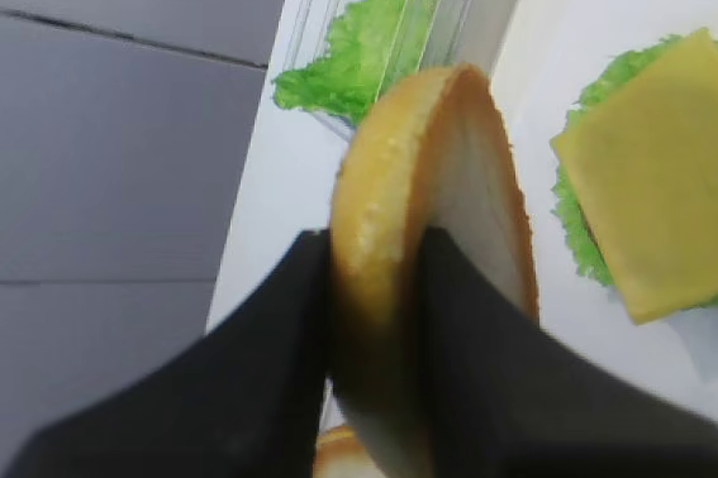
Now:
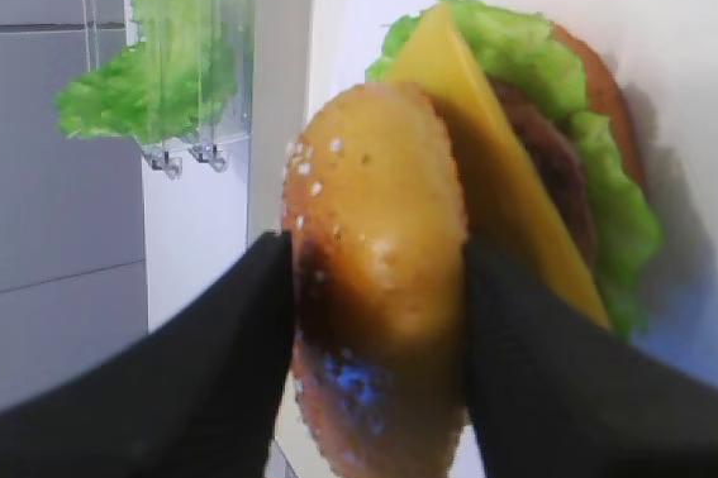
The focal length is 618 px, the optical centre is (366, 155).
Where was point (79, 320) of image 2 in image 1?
[103, 326]
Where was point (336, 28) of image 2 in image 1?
[523, 60]
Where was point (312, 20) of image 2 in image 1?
[498, 55]
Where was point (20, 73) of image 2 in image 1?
[126, 84]
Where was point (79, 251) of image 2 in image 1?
[125, 257]
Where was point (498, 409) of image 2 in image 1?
on the gripper
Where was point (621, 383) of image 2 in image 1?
on the gripper
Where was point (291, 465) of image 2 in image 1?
hidden
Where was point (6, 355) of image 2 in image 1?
[28, 348]
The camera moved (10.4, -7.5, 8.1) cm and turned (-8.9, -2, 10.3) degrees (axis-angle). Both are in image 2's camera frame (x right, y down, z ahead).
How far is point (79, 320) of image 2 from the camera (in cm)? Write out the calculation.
Same point in image 1: (103, 326)
Lens distortion: small
Corrected for the turn = (103, 326) rotated by (8.9, 2, -10.3) degrees = (161, 265)
Parallax in x = 161 - 79 = 82 px
Pixels from centre = 161 - 366 = -205 px
Depth = (focal length * move right - pixels from centre * move ahead) / parallax = (618 * 10.4 - (-205) * 8.1) / 82 = (6427.2 - (-1660.5)) / 82 = 8087.7 / 82 = 98.6 cm
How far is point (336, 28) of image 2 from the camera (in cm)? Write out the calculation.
Same point in image 1: (523, 60)
Lens distortion: small
Corrected for the turn = (523, 60) rotated by (8.9, 2, -10.3) degrees = (524, -73)
Parallax in x = 524 - 336 = 188 px
Pixels from centre = 524 - 366 = 158 px
Depth = (focal length * move right - pixels from centre * move ahead) / parallax = (618 * 10.4 - 158 * 8.1) / 188 = (6427.2 - 1279.8) / 188 = 5147.4 / 188 = 27.4 cm
